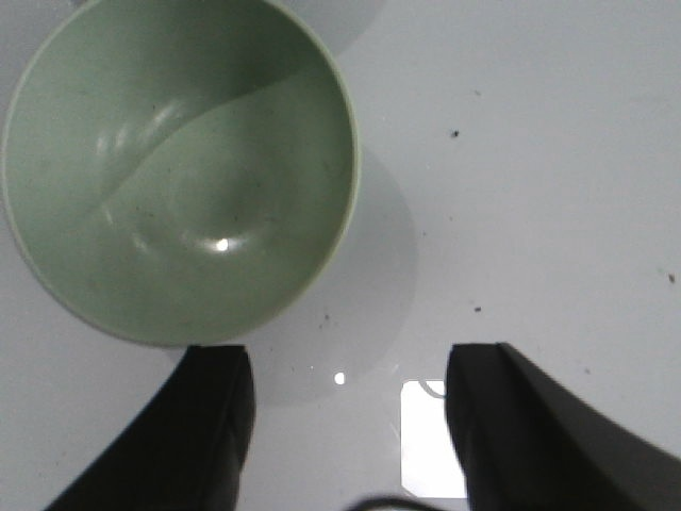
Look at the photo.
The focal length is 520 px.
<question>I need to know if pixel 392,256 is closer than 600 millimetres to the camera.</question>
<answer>yes</answer>
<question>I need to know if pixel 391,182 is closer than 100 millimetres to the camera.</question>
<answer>no</answer>
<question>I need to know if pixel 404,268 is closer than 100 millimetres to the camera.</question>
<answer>no</answer>
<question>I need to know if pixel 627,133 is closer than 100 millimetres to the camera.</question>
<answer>no</answer>
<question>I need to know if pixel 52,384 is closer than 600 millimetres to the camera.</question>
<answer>yes</answer>
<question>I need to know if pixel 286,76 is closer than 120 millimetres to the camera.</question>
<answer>no</answer>
